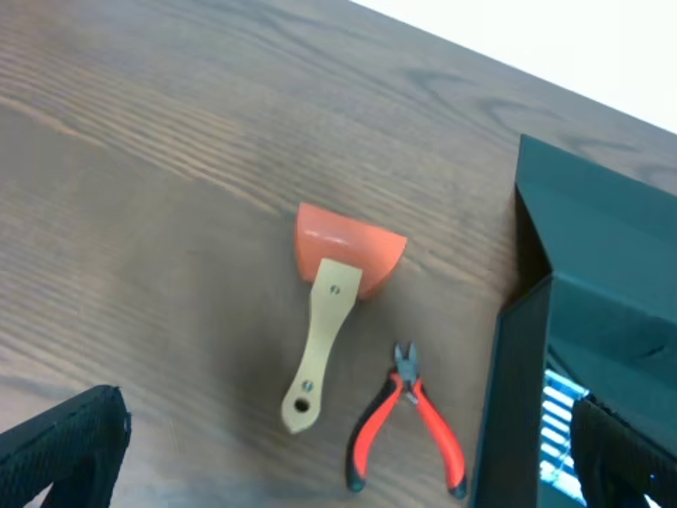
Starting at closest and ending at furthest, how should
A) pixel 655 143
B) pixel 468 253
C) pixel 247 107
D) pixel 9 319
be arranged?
pixel 9 319
pixel 468 253
pixel 247 107
pixel 655 143

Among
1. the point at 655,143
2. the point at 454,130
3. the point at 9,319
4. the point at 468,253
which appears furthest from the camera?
the point at 655,143

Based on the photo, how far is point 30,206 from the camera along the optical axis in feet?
1.144

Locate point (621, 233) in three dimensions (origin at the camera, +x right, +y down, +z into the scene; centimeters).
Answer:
(27.7, -2.0, 43.7)

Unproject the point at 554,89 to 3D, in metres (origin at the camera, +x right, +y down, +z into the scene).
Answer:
(0.274, -0.208, 0.569)

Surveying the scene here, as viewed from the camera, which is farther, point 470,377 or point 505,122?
point 505,122

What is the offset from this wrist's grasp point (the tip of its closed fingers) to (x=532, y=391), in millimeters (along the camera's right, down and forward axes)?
(117, 50, 180)

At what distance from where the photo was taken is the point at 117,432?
94mm

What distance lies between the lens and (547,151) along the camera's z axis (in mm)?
502

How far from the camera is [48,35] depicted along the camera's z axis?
0.443 m

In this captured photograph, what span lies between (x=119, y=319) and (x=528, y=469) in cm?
27.6

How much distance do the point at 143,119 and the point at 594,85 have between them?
1.727 feet

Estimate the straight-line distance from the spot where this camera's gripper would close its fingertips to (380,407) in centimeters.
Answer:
23.0

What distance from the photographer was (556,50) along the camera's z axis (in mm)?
546

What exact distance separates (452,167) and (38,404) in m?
0.391

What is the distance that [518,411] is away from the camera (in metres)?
0.285

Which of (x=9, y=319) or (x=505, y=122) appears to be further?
(x=505, y=122)

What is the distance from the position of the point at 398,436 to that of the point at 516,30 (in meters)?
0.490

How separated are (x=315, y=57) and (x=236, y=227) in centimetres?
24.1

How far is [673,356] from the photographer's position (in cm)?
34.3

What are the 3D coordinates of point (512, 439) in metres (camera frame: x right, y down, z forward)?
(0.108, 0.115, 0.279)

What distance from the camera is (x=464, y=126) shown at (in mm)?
497

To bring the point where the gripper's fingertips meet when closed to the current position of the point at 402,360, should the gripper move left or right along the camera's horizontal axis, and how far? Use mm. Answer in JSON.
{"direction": "right", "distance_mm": 45}

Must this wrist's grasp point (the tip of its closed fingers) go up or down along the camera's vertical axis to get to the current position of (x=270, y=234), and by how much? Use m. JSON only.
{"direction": "up", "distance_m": 0.050}

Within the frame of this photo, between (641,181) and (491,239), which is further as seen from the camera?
(641,181)

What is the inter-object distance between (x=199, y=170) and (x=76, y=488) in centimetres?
34.1

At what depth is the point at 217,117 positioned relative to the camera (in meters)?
0.431
